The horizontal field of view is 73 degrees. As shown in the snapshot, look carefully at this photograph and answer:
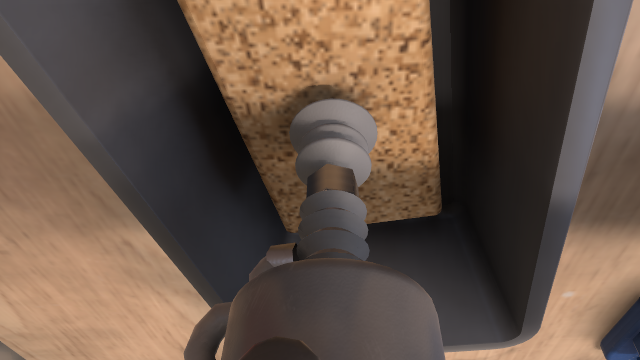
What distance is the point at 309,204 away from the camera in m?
0.101

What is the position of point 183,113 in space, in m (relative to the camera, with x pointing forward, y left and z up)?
(0.148, 0.046, 0.023)

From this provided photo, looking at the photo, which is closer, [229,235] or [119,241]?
[229,235]

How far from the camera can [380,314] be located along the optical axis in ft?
0.217

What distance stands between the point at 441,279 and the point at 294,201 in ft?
0.307

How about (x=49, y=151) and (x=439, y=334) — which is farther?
(x=49, y=151)

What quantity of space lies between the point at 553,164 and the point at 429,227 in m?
0.117

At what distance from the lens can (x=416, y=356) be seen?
0.212ft

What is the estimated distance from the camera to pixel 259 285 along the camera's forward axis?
0.073m

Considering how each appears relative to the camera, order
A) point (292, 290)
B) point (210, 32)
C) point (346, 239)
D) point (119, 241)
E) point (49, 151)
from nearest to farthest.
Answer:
point (292, 290) < point (346, 239) < point (210, 32) < point (49, 151) < point (119, 241)

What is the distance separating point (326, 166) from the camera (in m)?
0.106

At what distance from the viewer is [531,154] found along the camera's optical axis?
12.7 centimetres

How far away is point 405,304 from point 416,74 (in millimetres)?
72

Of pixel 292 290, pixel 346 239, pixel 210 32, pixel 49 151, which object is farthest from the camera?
pixel 49 151

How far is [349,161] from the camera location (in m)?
0.110

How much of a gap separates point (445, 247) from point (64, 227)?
8.47 inches

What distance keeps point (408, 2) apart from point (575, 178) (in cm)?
6.4

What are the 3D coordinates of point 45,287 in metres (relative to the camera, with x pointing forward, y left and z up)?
(0.305, 0.192, -0.075)

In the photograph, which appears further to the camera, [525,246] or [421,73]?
[525,246]

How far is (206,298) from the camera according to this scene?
16.9cm

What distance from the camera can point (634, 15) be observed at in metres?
0.156

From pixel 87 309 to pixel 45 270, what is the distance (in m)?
0.054

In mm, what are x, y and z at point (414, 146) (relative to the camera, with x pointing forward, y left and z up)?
(140, -30, 11)
